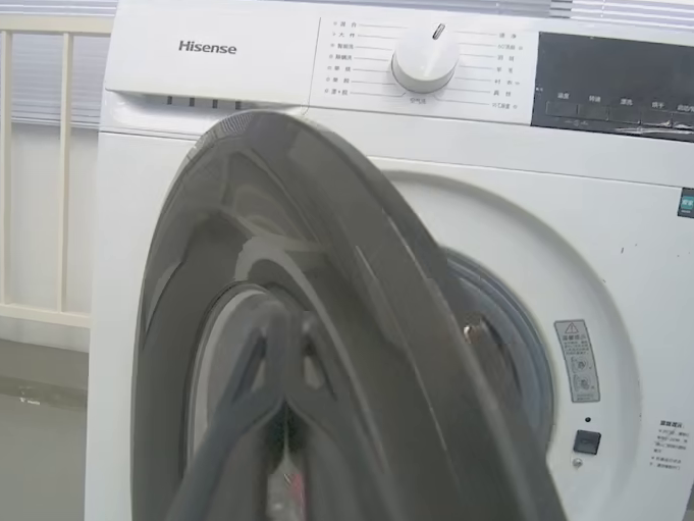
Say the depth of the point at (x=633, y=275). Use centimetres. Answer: Looks like 45.9 cm.
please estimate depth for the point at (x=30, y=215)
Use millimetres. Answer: Roughly 1441 mm from the viewpoint.
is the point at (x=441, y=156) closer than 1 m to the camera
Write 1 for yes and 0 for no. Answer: 1
